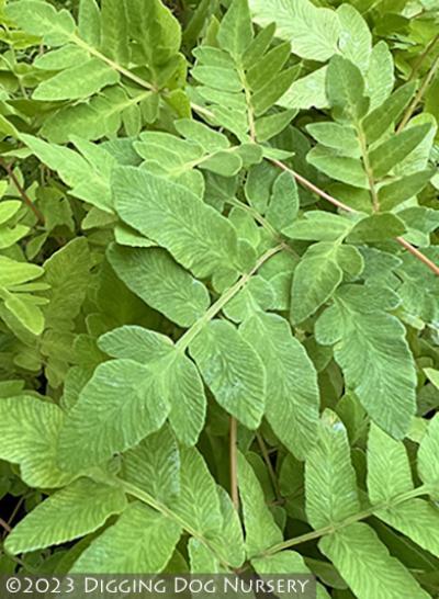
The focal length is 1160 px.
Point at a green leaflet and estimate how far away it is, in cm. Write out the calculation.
Location: (372, 355)
Endpoints: (342, 287), (405, 432)
Apparent span = sqrt((405 - 342)^2 + (432 - 287)^2) = 158 px
Physical span: about 6.0 cm
Distance from the camera = focal length * physical span / apparent span = 1160 * 6.0 / 158 = 44.1 cm
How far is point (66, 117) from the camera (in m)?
0.50
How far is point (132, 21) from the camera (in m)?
0.51
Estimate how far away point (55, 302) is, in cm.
53.0
